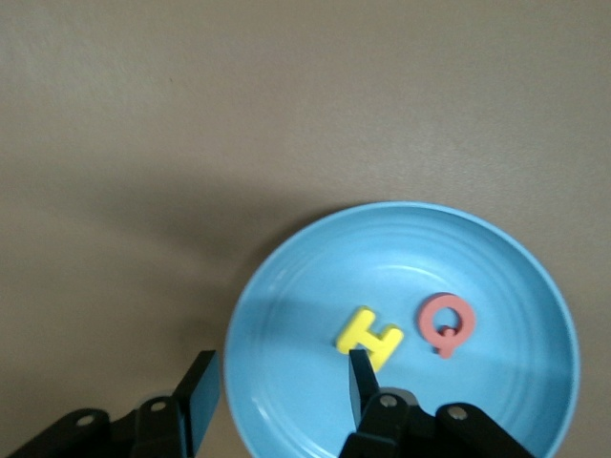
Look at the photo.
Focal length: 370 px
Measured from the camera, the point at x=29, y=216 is 23.6 cm away.
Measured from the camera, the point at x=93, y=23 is 22.0 cm away.
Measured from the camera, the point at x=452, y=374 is 22.4 cm away.
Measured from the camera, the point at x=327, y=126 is 21.8 cm away.
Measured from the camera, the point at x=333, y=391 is 22.9 cm away.
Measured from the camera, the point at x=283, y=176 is 22.3 cm away.
